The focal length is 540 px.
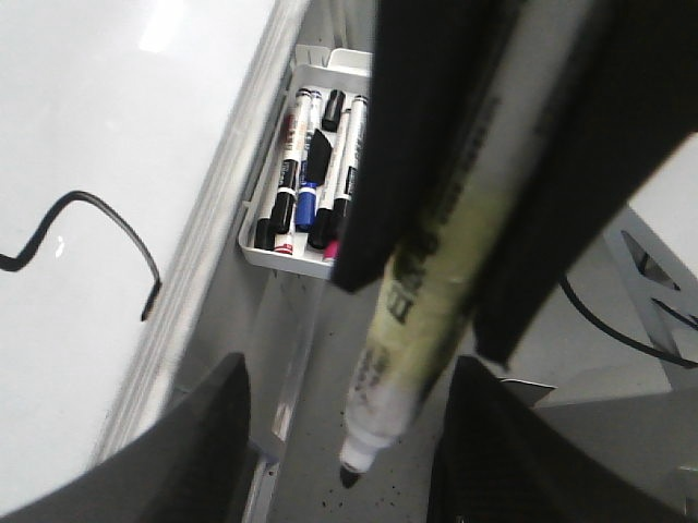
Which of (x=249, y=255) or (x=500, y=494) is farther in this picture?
(x=249, y=255)

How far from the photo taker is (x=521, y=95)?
0.068 m

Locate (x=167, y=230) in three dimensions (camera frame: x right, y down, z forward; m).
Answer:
(-0.077, -0.004, 0.228)

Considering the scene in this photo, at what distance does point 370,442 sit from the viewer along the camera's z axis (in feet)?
0.377

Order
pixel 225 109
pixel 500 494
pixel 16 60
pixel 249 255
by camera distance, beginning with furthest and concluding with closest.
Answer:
pixel 249 255, pixel 225 109, pixel 16 60, pixel 500 494

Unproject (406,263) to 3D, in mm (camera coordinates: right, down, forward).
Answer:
(9, 4, 87)

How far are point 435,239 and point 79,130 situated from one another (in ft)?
0.596

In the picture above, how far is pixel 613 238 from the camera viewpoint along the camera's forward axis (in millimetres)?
414

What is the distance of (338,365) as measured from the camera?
1029mm

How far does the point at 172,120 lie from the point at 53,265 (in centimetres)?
8.4

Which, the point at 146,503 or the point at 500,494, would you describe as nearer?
the point at 146,503

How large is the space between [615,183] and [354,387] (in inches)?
2.67

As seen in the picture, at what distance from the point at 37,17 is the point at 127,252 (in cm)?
9.7

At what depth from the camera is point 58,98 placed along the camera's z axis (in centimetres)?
21.0

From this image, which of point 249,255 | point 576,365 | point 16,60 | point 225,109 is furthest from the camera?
point 576,365

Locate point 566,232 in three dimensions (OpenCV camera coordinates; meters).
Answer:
(0.028, -0.001, 0.071)

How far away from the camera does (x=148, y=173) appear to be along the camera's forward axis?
0.228 metres

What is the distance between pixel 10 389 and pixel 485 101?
0.591 feet

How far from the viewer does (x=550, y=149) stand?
0.070 meters

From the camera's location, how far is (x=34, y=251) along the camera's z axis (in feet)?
0.628

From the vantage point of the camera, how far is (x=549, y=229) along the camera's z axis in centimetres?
7.1

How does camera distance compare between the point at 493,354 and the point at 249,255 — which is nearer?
the point at 493,354

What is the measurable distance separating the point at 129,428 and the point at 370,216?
16.3cm
